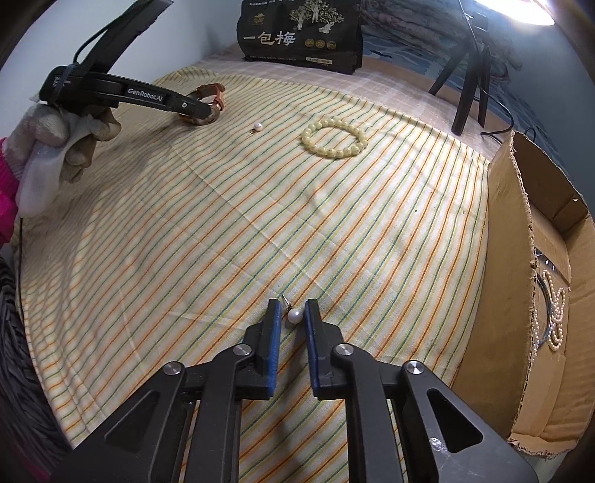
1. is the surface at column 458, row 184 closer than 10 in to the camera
Yes.
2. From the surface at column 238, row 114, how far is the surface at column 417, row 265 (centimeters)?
The distance is about 23.3 cm.
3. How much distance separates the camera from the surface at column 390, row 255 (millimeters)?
I'd estimate 135 mm.
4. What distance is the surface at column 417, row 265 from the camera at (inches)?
Roughly 5.1 in.
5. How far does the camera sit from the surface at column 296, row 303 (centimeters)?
Maybe 12.4 cm.
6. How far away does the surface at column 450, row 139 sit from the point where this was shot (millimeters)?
Roughly 188 mm from the viewpoint.
